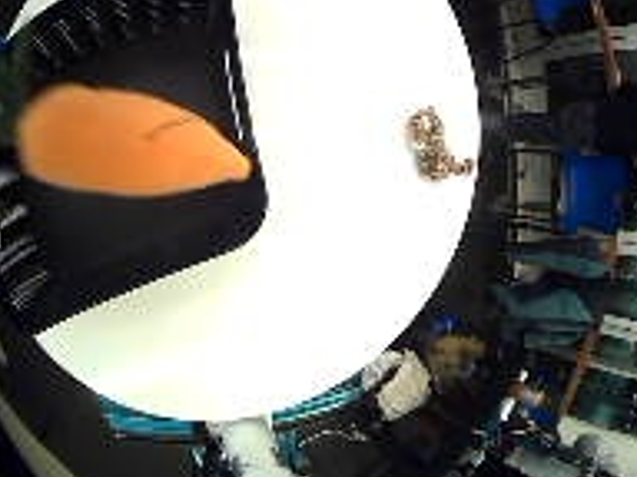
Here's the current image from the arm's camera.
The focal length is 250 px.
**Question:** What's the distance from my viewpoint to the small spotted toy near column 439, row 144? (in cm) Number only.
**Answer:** 38.7

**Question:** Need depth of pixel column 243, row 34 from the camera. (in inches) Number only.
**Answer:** 11.3

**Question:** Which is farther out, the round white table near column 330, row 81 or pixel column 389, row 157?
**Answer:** pixel column 389, row 157

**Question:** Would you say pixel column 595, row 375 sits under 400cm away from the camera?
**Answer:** Yes.

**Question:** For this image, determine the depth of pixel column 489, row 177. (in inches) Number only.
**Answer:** 64.8

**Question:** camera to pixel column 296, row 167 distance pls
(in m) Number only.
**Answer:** 0.365

